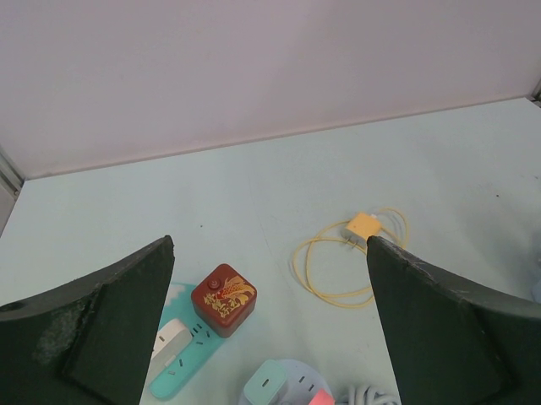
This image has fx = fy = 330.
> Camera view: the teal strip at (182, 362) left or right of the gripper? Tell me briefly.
Going by the photo, left.
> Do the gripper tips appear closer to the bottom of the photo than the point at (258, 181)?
Yes.
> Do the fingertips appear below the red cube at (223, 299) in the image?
No.
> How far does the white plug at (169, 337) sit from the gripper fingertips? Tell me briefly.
23.7 centimeters, roughly.
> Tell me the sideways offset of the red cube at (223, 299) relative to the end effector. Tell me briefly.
Around 5.2 centimeters to the left.
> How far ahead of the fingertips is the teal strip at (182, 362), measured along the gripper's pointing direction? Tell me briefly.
The teal strip at (182, 362) is 1.6 centimeters ahead.
